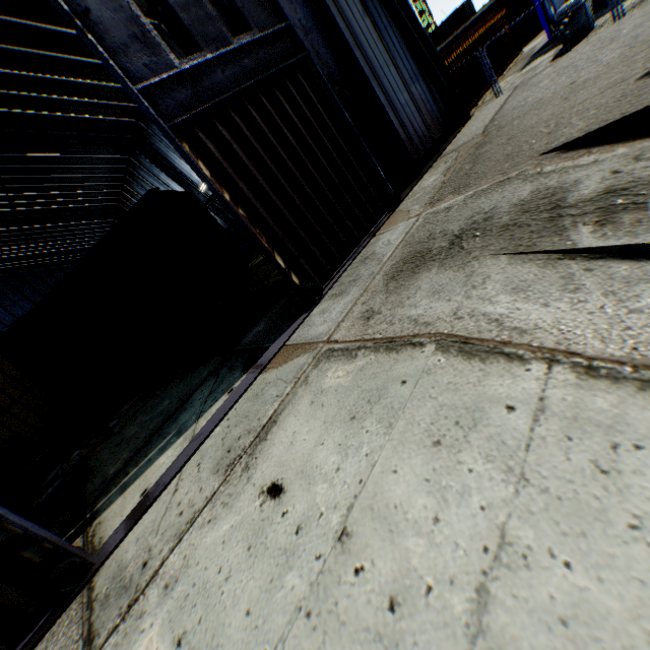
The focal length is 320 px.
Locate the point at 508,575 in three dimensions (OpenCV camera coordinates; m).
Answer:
(1.17, 1.59, 2.07)

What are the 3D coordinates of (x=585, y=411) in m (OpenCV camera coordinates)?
(2.06, 0.69, 2.57)

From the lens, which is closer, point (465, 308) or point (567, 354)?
point (567, 354)

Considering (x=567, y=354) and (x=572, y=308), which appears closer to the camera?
(x=567, y=354)

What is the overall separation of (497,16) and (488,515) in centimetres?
2762

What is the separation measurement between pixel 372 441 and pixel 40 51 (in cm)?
2114

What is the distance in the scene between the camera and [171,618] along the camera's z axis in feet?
10.2

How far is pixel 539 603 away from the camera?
193 cm

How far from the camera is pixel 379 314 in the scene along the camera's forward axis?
5.09 meters

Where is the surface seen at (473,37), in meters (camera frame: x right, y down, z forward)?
(7.93, -15.34, 17.31)

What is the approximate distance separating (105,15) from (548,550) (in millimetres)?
9085

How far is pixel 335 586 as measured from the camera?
2391mm

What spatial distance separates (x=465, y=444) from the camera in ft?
9.04

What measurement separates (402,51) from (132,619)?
15023 millimetres

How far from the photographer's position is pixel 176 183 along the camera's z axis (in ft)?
78.6

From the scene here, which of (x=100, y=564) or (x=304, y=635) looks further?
(x=100, y=564)

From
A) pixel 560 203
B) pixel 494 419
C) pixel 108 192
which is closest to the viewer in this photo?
pixel 494 419

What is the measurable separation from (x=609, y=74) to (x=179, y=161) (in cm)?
2266

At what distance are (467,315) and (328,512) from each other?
2.58m

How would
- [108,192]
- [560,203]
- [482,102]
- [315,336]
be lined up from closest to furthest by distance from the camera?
[560,203] → [315,336] → [482,102] → [108,192]

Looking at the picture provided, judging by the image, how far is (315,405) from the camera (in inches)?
169

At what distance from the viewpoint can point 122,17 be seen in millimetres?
5645

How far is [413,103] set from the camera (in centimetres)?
1095
